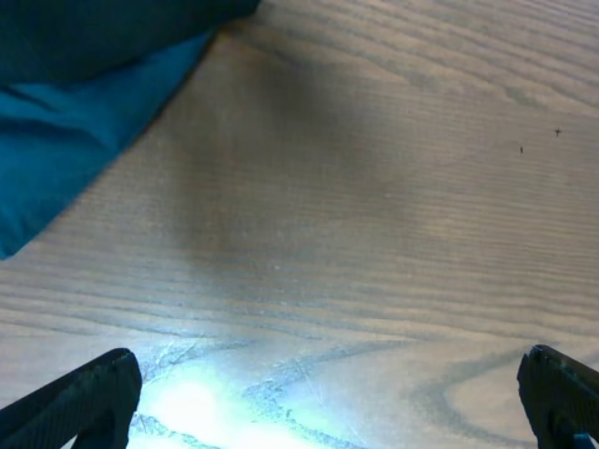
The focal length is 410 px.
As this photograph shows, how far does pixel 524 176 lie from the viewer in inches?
11.67

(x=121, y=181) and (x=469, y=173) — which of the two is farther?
(x=469, y=173)

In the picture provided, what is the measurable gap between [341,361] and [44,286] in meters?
0.182

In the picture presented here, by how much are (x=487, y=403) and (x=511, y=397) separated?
0.020 meters

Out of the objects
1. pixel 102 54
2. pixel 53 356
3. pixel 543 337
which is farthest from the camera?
pixel 543 337

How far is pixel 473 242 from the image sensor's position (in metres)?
0.285

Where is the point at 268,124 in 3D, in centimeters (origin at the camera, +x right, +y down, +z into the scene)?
(-2.0, -6.6, 27.0)

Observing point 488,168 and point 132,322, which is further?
point 488,168

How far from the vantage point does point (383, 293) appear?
27.2 cm

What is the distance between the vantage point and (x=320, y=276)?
0.267 meters

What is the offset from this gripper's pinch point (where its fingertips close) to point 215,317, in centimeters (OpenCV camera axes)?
(-5.8, 2.3, 15.9)

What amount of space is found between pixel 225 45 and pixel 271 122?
59 millimetres

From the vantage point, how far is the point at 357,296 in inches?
10.58

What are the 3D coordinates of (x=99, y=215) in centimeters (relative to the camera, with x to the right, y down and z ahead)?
(-11.8, -0.6, 25.0)

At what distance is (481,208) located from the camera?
0.947 ft

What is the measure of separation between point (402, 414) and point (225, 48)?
0.888 feet

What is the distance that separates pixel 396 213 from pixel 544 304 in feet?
0.444

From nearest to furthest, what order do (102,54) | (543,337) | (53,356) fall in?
(102,54)
(53,356)
(543,337)

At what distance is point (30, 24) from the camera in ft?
0.579

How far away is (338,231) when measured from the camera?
27.1cm

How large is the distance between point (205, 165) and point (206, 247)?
0.052 meters

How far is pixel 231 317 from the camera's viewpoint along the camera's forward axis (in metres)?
0.256

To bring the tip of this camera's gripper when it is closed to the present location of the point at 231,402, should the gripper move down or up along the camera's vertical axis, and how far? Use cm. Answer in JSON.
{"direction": "down", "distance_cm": 7.5}

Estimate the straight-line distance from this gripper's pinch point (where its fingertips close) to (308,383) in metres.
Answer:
0.177

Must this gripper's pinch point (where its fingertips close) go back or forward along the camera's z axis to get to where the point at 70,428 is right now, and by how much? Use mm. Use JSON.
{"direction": "back", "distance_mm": 20}

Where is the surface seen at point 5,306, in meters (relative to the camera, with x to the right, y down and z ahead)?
(-0.163, 0.046, 0.238)
